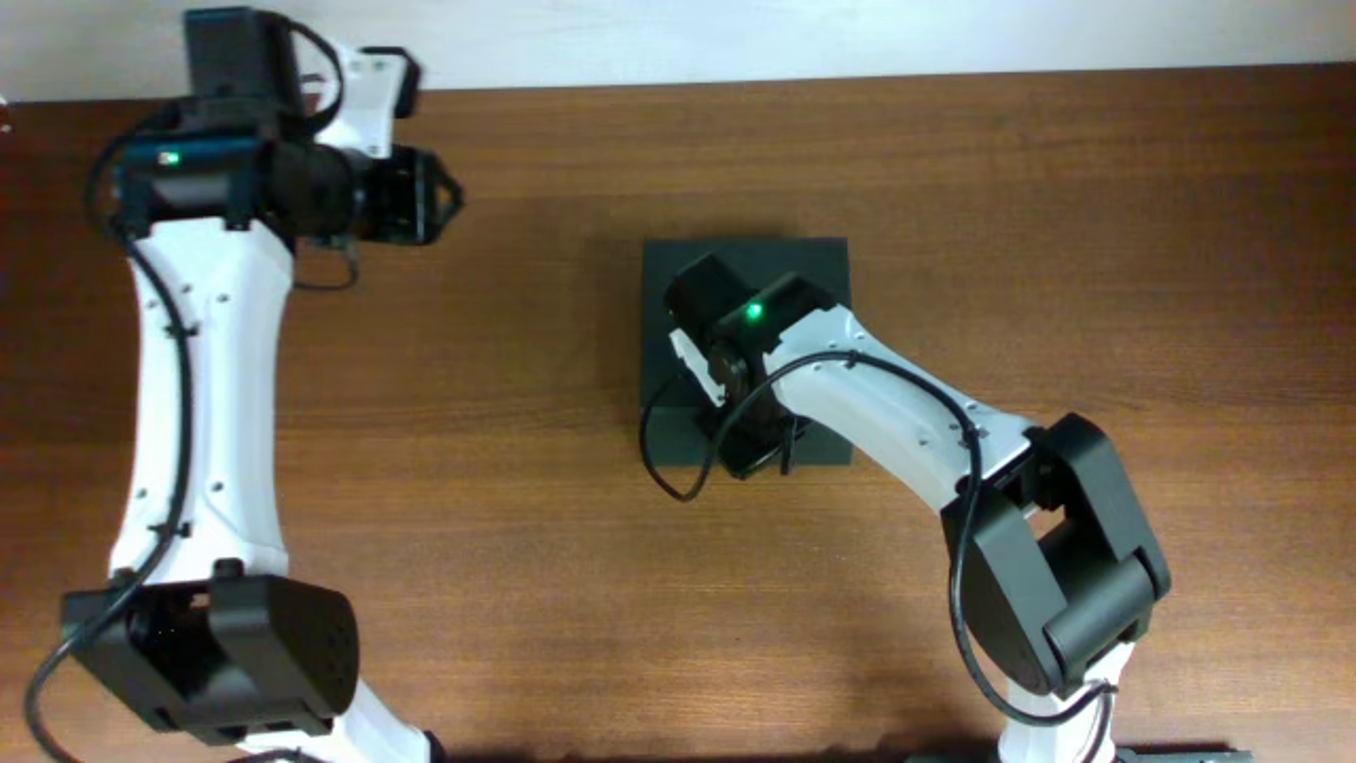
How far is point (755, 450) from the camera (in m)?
0.797
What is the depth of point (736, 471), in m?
0.790
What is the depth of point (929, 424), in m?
0.526
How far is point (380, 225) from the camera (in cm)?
65.6
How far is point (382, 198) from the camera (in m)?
0.643
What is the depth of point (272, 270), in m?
0.494
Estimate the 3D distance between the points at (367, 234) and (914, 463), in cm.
39.2
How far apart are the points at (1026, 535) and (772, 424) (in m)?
0.299
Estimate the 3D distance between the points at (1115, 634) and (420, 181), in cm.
49.8
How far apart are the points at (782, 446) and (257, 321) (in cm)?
44.1
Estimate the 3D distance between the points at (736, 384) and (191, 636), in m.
0.350
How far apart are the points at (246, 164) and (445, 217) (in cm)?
23.4
